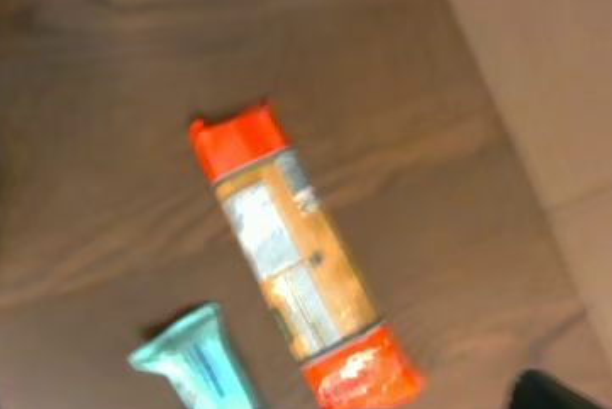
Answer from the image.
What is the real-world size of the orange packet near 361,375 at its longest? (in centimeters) It measures roughly 29.2 cm.
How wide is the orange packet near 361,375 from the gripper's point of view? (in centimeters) Around 8.5 cm, I'd say.
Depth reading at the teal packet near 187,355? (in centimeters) Somewhere near 45.3 cm.
